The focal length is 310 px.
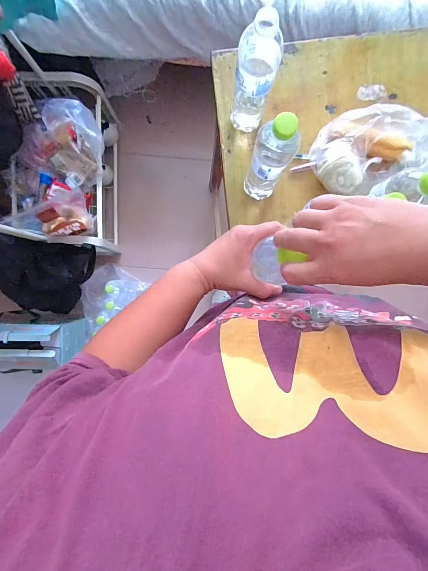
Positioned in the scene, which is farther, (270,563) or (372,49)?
(372,49)

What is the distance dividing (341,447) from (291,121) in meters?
0.37

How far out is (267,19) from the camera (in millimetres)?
403

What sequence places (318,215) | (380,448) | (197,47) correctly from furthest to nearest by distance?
(197,47), (318,215), (380,448)

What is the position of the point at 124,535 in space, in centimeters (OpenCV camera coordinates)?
(-4.5, 12.5, 14.8)

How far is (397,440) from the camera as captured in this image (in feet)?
0.61

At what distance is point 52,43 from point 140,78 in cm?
44.5

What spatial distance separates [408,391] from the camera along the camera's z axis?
21.3 cm

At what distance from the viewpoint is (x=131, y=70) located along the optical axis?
1.34 metres

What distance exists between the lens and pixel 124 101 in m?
1.41

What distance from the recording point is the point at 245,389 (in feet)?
0.73

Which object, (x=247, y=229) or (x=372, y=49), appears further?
(x=372, y=49)

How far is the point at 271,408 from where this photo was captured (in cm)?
21.6

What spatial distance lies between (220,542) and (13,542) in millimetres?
100

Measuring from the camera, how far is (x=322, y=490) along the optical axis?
16.1 cm

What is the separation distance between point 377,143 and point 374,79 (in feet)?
0.52

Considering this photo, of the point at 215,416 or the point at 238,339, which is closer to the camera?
the point at 215,416

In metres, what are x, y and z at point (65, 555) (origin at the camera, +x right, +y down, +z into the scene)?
(-0.069, 0.126, 0.138)

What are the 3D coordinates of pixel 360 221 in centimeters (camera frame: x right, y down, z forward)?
(11.9, -5.1, 25.1)

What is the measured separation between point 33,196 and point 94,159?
0.942ft

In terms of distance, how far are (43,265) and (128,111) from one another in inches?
32.59

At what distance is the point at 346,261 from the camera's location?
0.26 meters

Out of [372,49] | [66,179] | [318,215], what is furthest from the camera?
[66,179]
